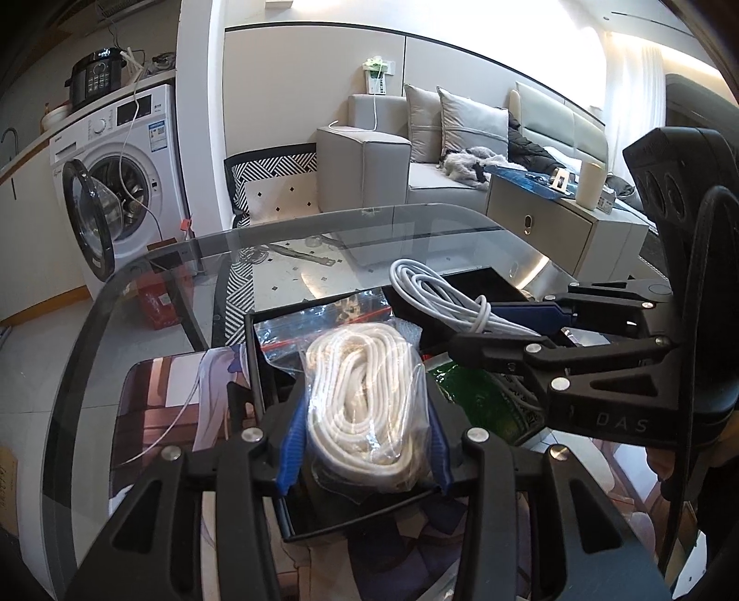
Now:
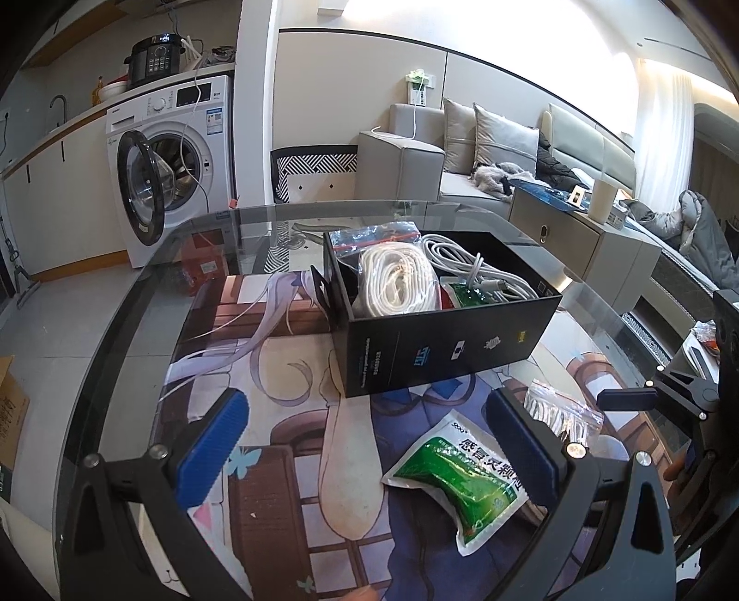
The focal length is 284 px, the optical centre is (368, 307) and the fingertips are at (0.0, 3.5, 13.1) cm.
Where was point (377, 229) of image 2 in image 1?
[326, 309]
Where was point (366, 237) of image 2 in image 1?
[311, 325]
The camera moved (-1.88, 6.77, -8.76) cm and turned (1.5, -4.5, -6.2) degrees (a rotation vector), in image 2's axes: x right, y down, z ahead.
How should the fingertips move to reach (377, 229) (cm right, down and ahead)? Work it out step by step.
In image 1: (326, 309)
Lens distortion: small
Corrected for the turn = (326, 309) rotated by (-1.5, 4.5, 6.2) degrees = (348, 313)
Disparity in y = 313 - 229 = 84 px
Pixels from centre = 313 - 307 = 6 px
Depth = (focal length * move down - pixels from centre * move ahead) / disparity = (284 * 6.77 - 6 * (-8.76)) / 84 = (1922.68 - (-52.56)) / 84 = 1975.24 / 84 = 23.5 cm
Right of the camera ≈ 0.8 cm
Down from the camera ≈ -6.6 cm
From the fingertips = (right, down, depth) - fingertips = (0.8, -6.6, 23.5) - (0.0, 3.5, 13.1) = (0.8, -10.1, 10.4) cm
Between the fingers? no
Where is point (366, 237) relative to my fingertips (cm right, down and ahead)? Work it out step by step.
In image 1: (311, 325)
Lens distortion: small
Corrected for the turn = (311, 325) rotated by (-1.5, 4.5, 6.2) degrees = (332, 327)
Disparity in y = 327 - 237 = 90 px
Pixels from centre = 327 - 307 = 20 px
Depth = (focal length * move down - pixels from centre * move ahead) / disparity = (284 * 6.77 - 20 * (-8.76)) / 90 = (1922.68 - (-175.2)) / 90 = 2097.88 / 90 = 23.3 cm
Right of the camera ≈ -0.2 cm
Down from the camera ≈ -5.9 cm
From the fingertips = (right, down, depth) - fingertips = (-0.2, -5.9, 23.3) - (0.0, 3.5, 13.1) = (-0.2, -9.4, 10.2) cm
Between the fingers? no
